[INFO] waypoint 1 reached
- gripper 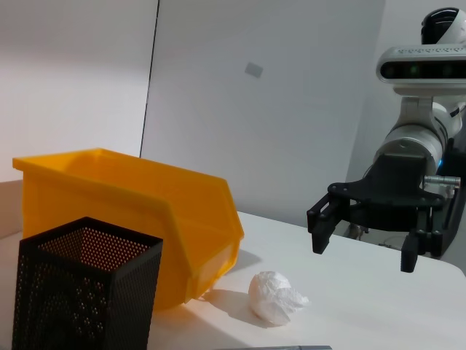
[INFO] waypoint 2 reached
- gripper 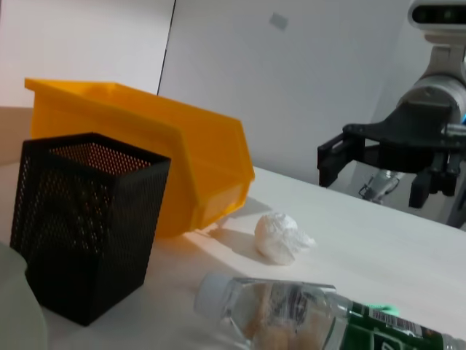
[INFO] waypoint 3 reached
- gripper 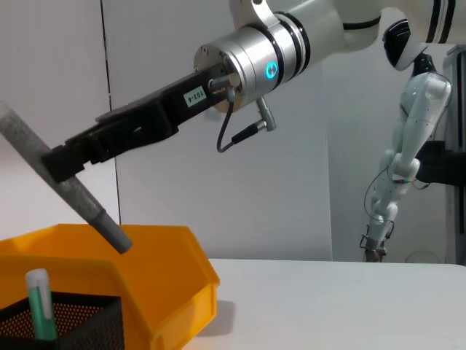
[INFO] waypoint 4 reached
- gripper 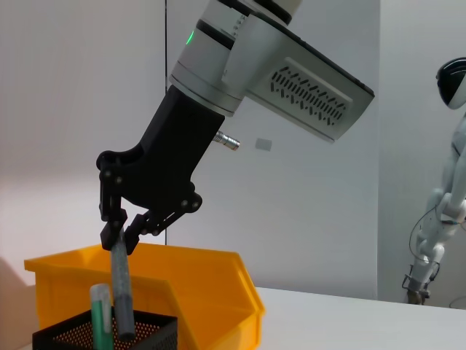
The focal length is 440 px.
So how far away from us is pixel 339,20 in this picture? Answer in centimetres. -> 78.3 cm
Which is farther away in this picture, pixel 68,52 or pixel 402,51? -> pixel 402,51
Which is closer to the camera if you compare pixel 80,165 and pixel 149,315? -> pixel 149,315
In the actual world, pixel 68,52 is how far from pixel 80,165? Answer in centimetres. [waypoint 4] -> 15.5 cm
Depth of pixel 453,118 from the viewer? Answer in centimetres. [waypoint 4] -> 225.0 cm
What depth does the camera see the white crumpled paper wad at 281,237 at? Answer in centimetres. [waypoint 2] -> 43.4 cm
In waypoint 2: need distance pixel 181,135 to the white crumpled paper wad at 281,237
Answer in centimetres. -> 14.3 cm
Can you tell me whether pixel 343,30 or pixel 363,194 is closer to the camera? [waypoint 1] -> pixel 363,194
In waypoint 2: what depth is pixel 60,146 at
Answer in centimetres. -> 31.6 cm
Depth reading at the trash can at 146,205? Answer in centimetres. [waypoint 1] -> 40.4 cm
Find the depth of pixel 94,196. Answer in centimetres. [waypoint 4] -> 66.9 cm
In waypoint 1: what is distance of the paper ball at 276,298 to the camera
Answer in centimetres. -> 44.5 cm
